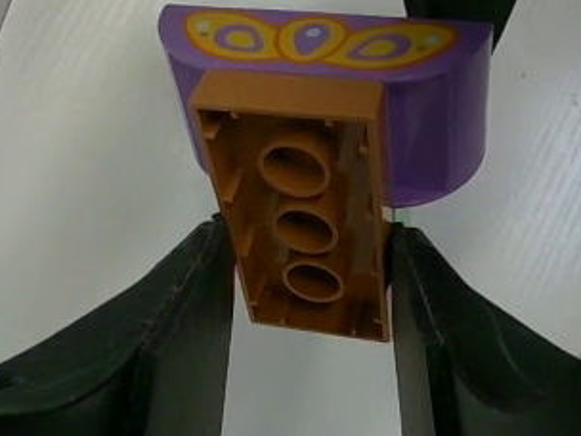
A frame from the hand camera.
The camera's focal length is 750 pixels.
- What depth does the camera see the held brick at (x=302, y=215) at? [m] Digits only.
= 0.147
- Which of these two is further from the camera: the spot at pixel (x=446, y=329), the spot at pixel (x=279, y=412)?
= spot at pixel (x=279, y=412)
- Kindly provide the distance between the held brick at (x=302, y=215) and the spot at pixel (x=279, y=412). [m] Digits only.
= 0.189
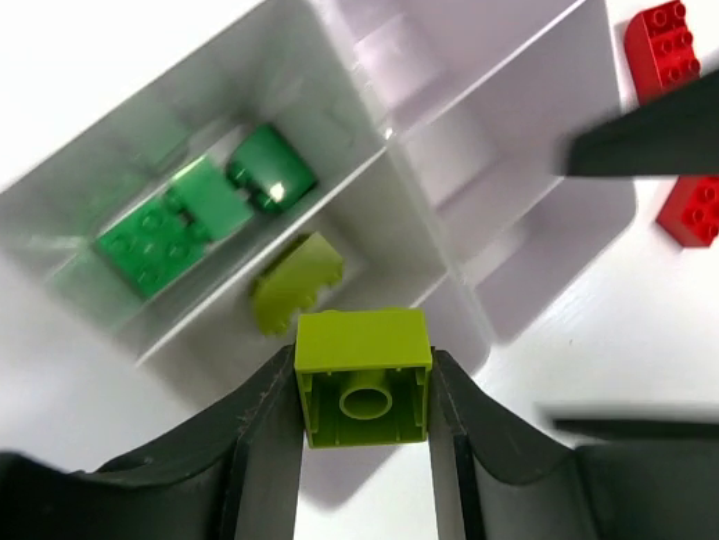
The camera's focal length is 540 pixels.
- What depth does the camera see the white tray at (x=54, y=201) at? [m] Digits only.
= 0.152
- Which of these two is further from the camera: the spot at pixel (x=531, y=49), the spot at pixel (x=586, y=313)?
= spot at pixel (x=586, y=313)
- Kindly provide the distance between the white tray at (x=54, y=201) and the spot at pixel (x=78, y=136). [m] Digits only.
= 0.034
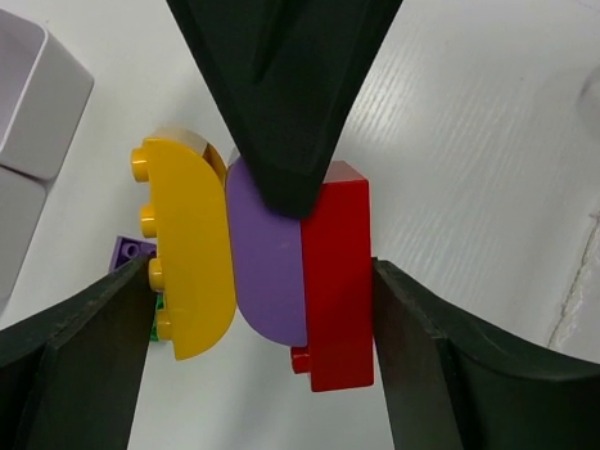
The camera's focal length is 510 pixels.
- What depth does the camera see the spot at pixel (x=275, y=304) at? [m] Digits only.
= 0.140
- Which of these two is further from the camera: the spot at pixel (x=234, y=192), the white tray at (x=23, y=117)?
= white tray at (x=23, y=117)
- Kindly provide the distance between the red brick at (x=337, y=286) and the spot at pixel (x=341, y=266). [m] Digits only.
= 0.006
